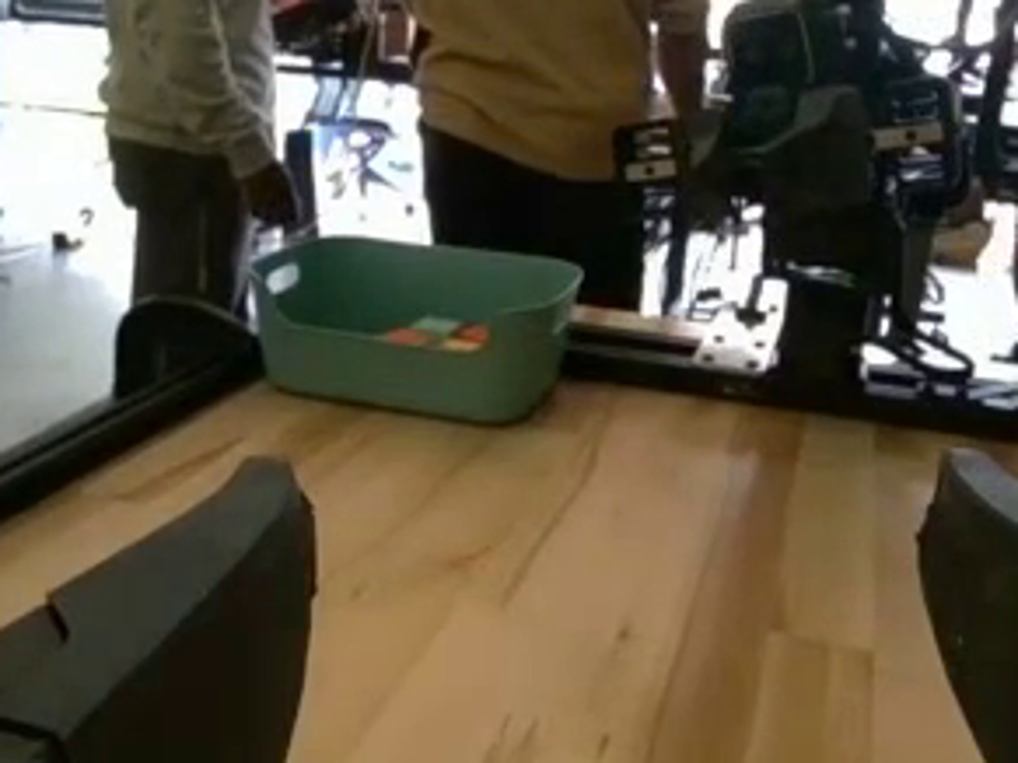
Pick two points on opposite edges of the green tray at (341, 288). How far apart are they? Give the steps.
Real size: about 19.4 cm
Edge pixels: (257, 309), (562, 347)
Apparent size = sqrt((562 - 257)^2 + (347 - 309)^2) = 307 px
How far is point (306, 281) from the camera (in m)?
0.813
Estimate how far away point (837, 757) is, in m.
0.388
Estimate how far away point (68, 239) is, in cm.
402.0
